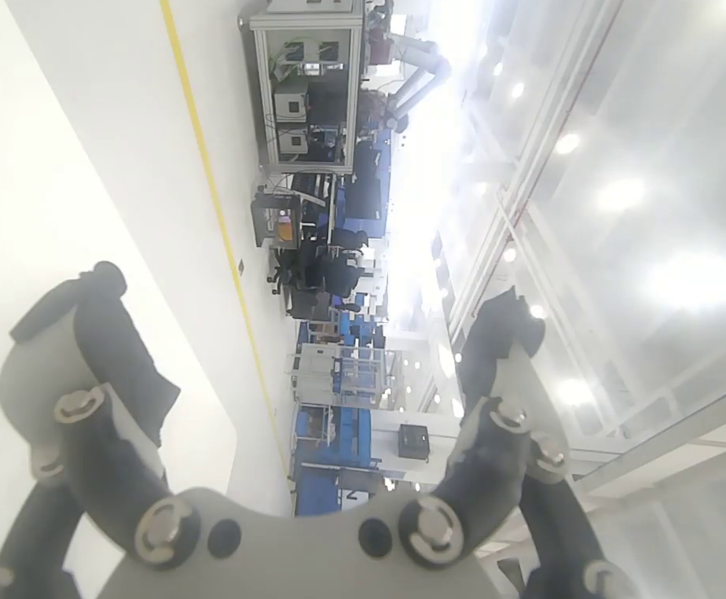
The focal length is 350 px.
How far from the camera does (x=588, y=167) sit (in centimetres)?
554.0

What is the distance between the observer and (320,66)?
2853 mm

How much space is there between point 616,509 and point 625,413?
1.45 metres

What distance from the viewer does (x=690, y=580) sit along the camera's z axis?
15.058 feet

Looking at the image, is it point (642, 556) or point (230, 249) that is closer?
point (230, 249)

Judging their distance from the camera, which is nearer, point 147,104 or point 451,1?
point 147,104

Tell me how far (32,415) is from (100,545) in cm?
44.8

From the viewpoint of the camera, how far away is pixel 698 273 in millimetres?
4383

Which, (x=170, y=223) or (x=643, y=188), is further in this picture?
(x=643, y=188)

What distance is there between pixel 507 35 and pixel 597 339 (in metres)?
4.99

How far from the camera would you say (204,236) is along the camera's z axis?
6.856 feet

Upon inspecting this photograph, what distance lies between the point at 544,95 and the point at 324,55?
451.5 centimetres

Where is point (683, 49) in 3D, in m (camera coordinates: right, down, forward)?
(3.417, -2.747, 4.379)

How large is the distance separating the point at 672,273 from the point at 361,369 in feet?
14.87

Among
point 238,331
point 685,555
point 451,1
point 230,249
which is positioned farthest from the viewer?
point 451,1

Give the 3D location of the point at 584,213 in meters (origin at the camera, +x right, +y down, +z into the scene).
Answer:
(3.096, -1.263, 5.631)

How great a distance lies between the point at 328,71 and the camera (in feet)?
9.76

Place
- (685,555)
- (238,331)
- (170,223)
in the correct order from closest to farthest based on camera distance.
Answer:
(170,223) → (238,331) → (685,555)

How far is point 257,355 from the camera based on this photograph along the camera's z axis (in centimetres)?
367.0

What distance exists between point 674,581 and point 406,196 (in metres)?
5.91

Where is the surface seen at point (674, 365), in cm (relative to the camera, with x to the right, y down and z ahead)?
(347.9, 74.7, 471.4)

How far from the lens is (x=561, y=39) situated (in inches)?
219.20

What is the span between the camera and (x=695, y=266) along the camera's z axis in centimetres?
440.3
